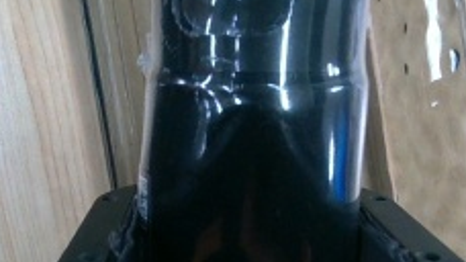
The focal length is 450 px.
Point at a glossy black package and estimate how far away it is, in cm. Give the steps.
Location: (248, 197)
Edges: (140, 187), (356, 200)
Span in pixels = √((356 - 140)² + (200 - 187)²) = 216 px
True span ≈ 4.1 cm
Distance from the camera = focal length · true span / span in pixels = 450 · 4.1 / 216 = 8.5 cm
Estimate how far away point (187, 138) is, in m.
0.079
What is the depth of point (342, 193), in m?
0.081
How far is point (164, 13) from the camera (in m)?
0.078
